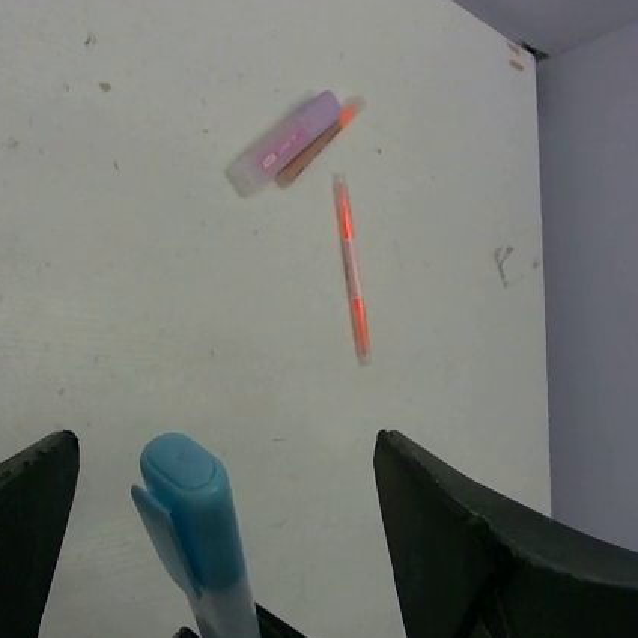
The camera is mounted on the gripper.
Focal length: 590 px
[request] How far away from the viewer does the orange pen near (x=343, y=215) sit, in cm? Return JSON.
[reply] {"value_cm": 46.6}
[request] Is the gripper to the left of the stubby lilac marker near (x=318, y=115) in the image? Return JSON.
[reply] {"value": true}
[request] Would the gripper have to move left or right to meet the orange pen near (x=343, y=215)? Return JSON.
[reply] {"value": "right"}
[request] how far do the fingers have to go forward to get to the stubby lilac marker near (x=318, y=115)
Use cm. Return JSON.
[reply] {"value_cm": 33.8}
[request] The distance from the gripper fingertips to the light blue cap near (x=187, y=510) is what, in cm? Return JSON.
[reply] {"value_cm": 2.5}
